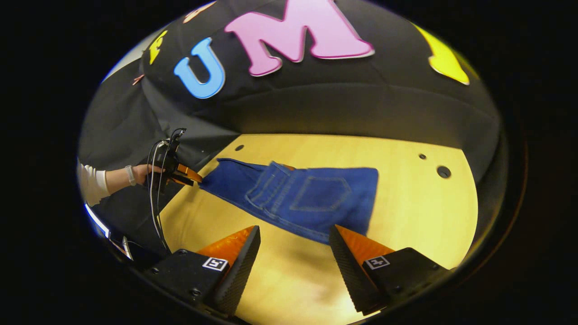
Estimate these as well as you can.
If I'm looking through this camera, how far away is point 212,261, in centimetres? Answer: I'd say 6.4cm.
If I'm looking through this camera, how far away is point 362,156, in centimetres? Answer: I'd say 39.9cm.
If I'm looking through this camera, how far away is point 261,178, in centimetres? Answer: I'd say 37.5cm.
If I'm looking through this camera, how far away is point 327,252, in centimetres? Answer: I'd say 23.1cm.
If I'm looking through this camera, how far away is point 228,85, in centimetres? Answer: I'd say 44.9cm.
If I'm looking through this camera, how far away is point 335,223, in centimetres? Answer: I'd say 24.0cm.
